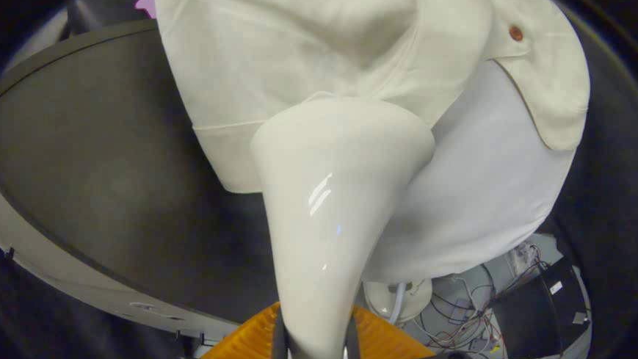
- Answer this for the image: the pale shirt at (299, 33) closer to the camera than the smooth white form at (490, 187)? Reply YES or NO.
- YES.
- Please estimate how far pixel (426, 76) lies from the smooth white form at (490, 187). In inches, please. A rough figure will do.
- 6 in.
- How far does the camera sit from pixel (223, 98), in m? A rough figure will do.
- 0.14 m.
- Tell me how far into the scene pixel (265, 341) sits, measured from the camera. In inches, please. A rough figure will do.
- 3 in.
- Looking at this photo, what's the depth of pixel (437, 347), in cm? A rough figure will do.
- 57 cm.
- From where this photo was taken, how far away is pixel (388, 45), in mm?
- 122 mm.
